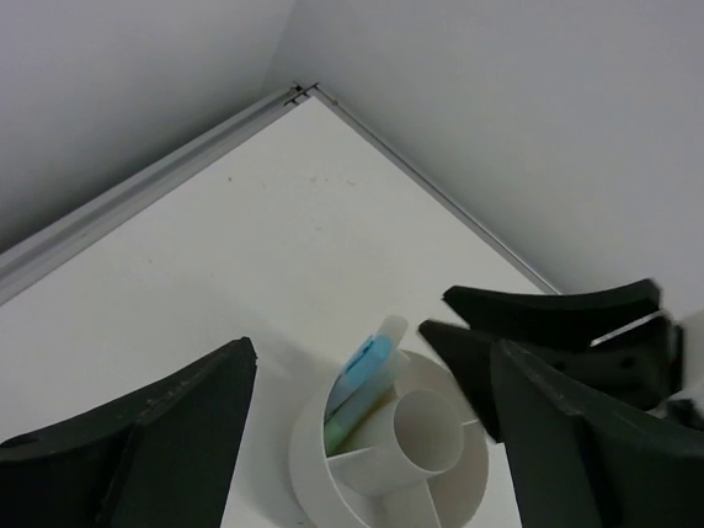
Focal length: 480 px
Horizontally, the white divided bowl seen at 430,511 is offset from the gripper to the right.
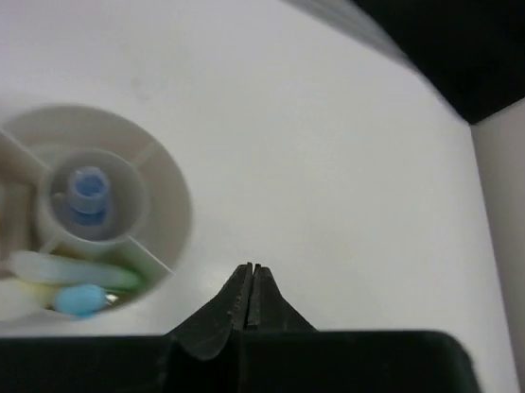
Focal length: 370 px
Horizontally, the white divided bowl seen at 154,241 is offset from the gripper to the left.
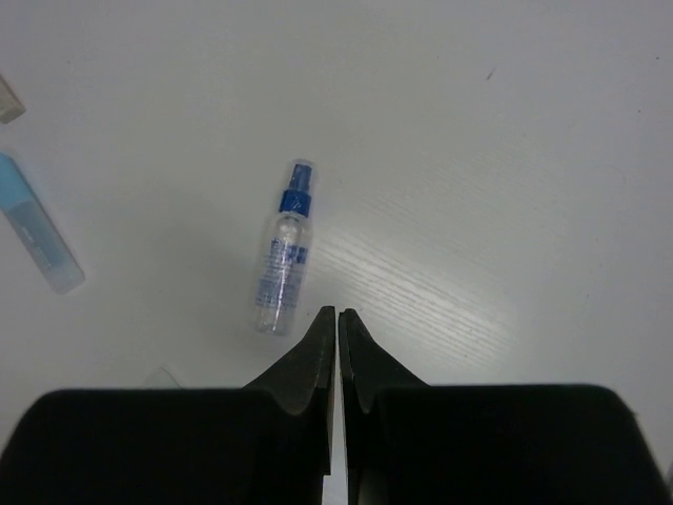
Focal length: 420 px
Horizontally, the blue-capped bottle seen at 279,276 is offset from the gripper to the left.
